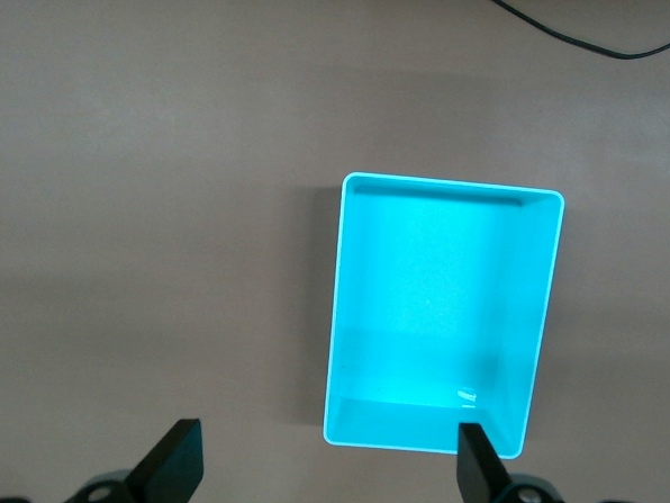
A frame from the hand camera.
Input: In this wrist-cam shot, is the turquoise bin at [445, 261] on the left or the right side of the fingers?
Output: Should be right.
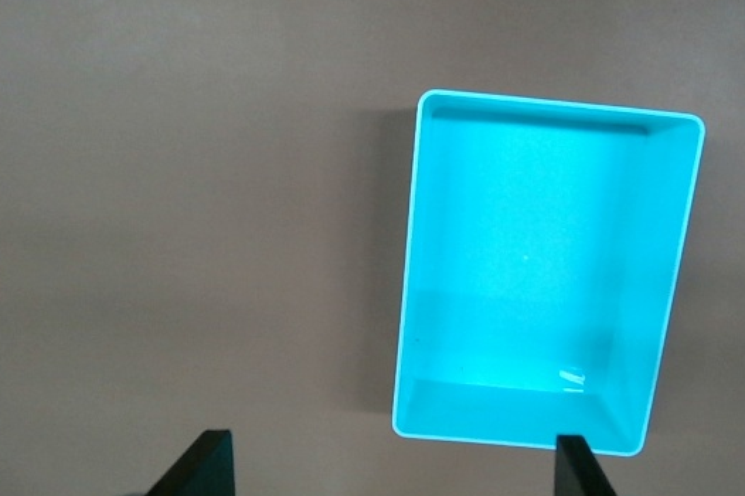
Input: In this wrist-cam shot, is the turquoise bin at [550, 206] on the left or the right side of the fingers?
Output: Should be right.
